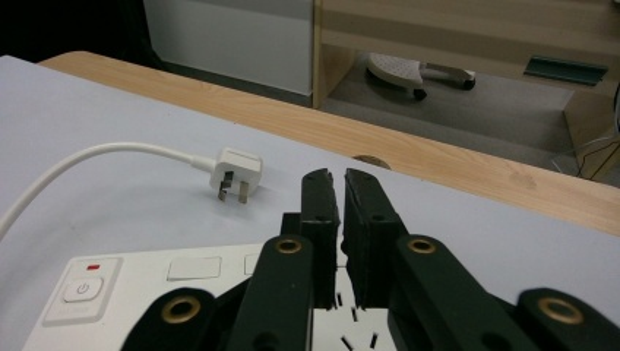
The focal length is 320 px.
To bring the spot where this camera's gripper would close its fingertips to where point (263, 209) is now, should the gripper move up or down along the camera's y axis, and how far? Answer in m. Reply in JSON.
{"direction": "down", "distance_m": 0.021}

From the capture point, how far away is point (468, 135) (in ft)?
4.87

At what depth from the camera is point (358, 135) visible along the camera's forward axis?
1.229 feet

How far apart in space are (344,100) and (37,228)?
1.58 meters

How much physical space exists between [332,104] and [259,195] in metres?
1.46

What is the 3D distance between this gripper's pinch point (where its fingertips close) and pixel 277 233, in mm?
135

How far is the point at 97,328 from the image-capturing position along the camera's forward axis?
0.16 meters

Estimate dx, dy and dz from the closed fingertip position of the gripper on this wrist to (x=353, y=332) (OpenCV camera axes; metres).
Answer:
(0.013, 0.074, 0.049)

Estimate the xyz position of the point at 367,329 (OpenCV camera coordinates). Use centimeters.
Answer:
(3.0, 8.0, 16.3)

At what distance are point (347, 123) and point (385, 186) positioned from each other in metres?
0.14

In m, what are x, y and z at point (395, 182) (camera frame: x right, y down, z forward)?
(0.077, 0.006, 0.283)

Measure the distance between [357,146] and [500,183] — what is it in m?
0.15

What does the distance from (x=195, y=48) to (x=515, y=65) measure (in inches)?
57.09

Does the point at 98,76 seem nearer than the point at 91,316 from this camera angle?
No

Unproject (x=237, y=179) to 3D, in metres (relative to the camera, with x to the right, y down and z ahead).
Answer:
(-0.056, 0.003, 0.248)

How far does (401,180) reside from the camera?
286 millimetres

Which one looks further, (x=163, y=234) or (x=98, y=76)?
(x=98, y=76)

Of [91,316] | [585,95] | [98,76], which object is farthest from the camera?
[585,95]

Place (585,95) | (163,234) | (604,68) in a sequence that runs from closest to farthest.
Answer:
(163,234), (604,68), (585,95)

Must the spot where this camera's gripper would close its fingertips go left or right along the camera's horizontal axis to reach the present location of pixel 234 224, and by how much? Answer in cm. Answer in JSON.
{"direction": "left", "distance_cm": 6.6}

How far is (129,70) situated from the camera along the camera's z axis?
490mm

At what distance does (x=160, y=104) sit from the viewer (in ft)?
1.23

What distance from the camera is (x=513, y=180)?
321 millimetres

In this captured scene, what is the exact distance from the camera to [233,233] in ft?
0.78

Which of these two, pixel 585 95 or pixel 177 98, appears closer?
pixel 177 98

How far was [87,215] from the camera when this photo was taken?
0.809ft

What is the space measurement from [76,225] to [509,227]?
333 millimetres
